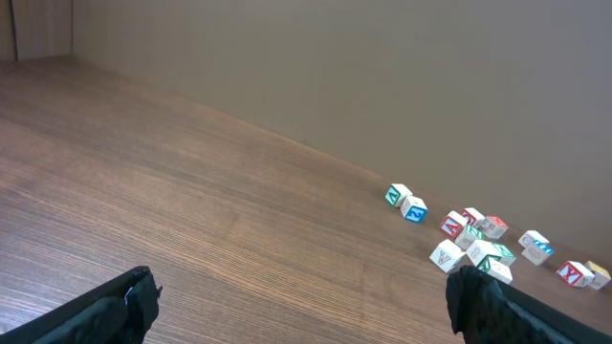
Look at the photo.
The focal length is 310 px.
Would you mind estimating how wide the blue-lettered cube at (413, 208) is? (Unit: cm) A rough figure will do.

Roughly 4 cm

Work out which of the pale wooden cube at (447, 254) and the blue-lettered cube at (413, 208) is closer to the camera.

The pale wooden cube

